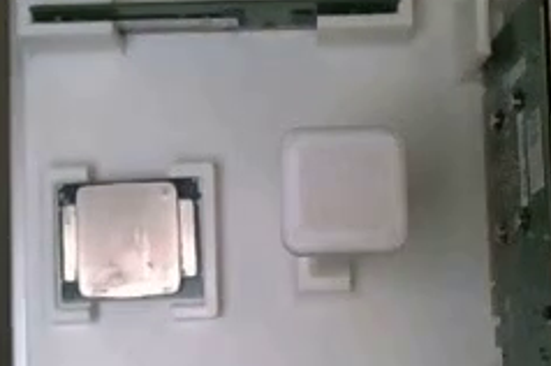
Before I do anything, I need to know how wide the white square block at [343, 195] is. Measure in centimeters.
Around 2.8 cm.
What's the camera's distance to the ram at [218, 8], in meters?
Around 0.332 m.
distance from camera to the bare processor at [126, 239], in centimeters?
Around 33.7 cm.
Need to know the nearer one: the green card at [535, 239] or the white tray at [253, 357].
The green card.
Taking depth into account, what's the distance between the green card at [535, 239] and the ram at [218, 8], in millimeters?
Around 142 mm.
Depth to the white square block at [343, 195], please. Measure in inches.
Around 8.1 in.
